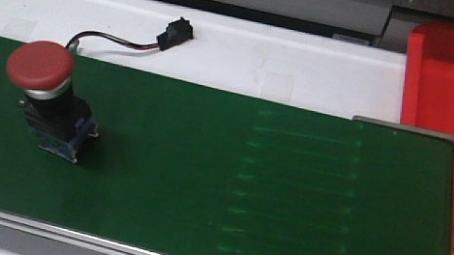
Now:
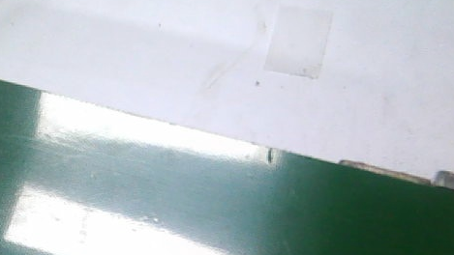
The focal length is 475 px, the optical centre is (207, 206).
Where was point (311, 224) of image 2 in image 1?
[296, 133]
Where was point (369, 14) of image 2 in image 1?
[313, 79]
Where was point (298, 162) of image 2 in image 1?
[288, 109]
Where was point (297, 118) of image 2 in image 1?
hidden
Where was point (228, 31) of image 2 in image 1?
[236, 82]
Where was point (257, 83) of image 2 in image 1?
hidden
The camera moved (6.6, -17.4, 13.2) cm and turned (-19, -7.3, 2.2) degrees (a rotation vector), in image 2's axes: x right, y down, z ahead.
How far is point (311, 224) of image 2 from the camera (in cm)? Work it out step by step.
In image 1: (296, 133)
Lens distortion: small
Without the rotation = (296, 133) rotated by (19, 7.3, -2.2) degrees = (369, -55)
Parallax in y = -55 - 224 = -279 px
Pixels from centre = -55 - 206 = -261 px
Depth = (focal length × move down - pixels from centre × move ahead) / parallax = (475 × (-17.4) - (-261) × 13.2) / (-279) = (-8265 - (-3445.2)) / (-279) = -4819.8 / (-279) = 17.3 cm
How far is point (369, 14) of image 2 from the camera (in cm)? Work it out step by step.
In image 1: (313, 79)
Lens distortion: small
Without the rotation = (313, 79) rotated by (19, 7.3, -2.2) degrees = (394, -131)
Parallax in y = -131 - 14 = -145 px
Pixels from centre = -131 - 206 = -337 px
Depth = (focal length × move down - pixels from centre × move ahead) / parallax = (475 × (-17.4) - (-337) × 13.2) / (-145) = (-8265 - (-4448.4)) / (-145) = -3816.6 / (-145) = 26.3 cm
